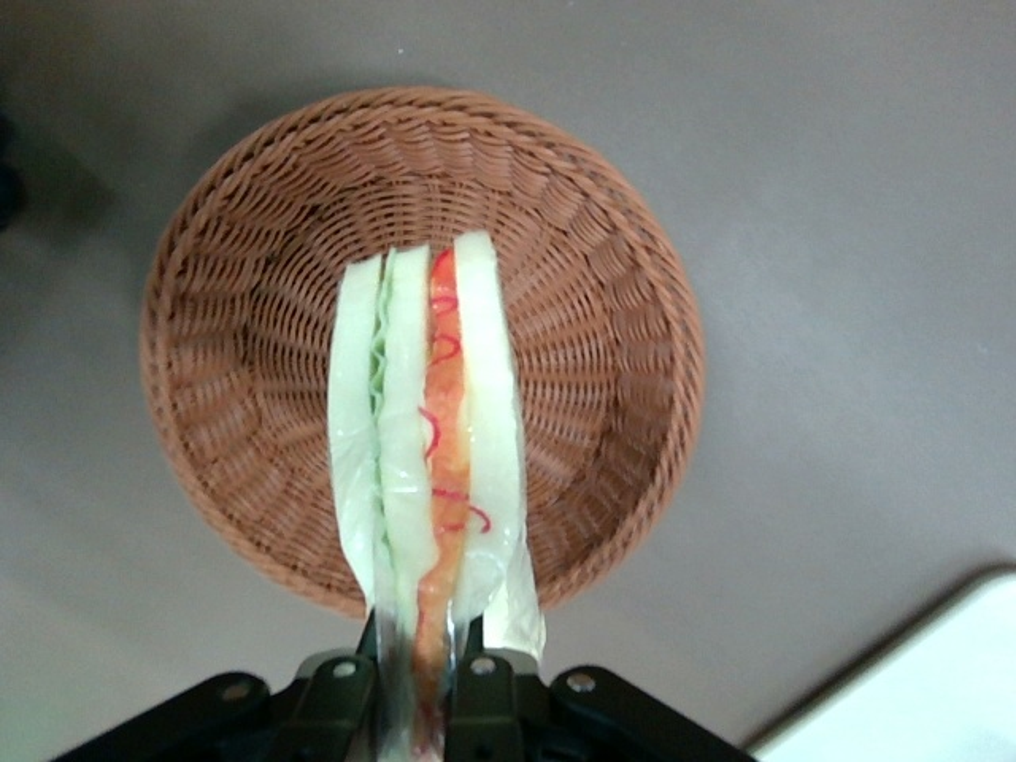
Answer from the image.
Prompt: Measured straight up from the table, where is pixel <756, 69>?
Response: About 0.0 cm

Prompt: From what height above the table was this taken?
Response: About 35.8 cm

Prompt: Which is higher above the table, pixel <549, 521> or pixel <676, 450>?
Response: Pixel <676, 450>

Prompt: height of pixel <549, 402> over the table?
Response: About 1.7 cm

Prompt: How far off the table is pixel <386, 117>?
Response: About 5.8 cm

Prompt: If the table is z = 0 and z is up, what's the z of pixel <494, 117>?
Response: About 5.9 cm

